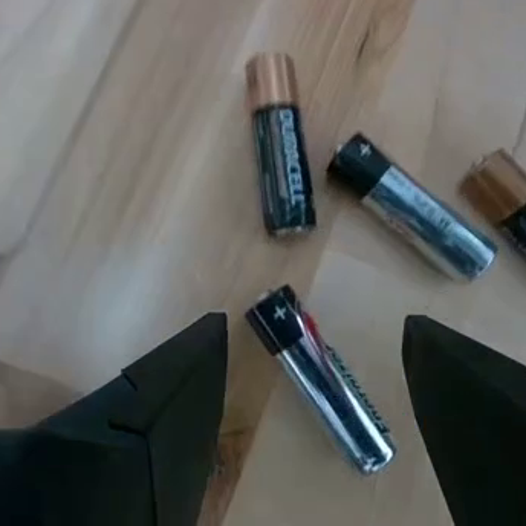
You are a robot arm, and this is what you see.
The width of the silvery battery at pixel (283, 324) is 0.013 metres.
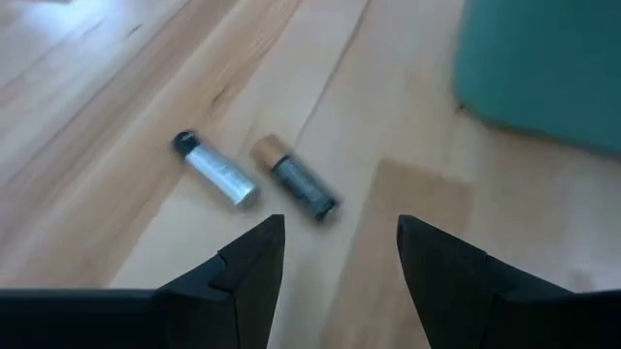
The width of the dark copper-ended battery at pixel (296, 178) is 0.013 metres.
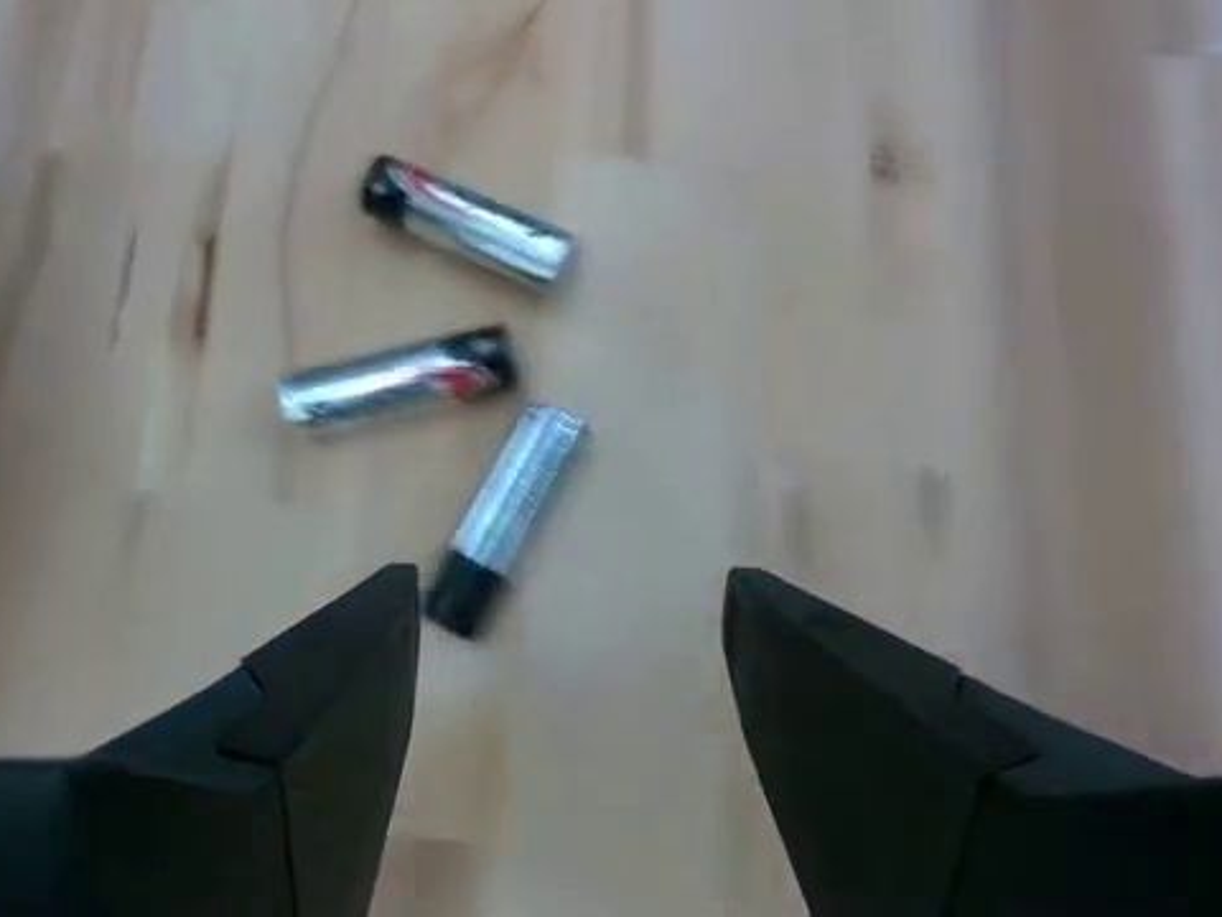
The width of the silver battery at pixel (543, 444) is 0.012 metres.
